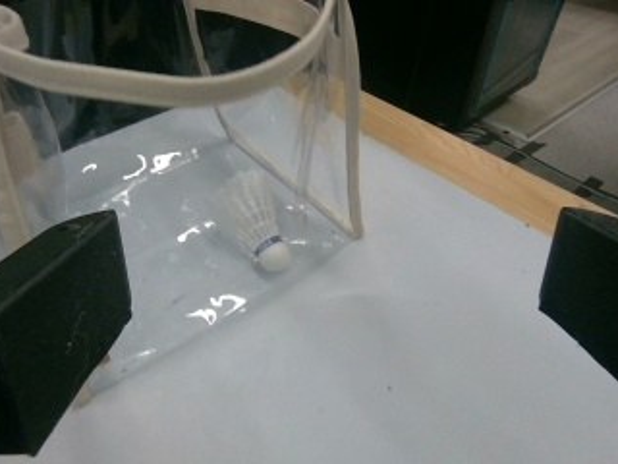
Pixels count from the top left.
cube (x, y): not in view
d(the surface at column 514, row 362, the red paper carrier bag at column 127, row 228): not visible
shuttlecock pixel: column 253, row 227
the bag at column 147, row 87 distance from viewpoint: 14.0 centimetres
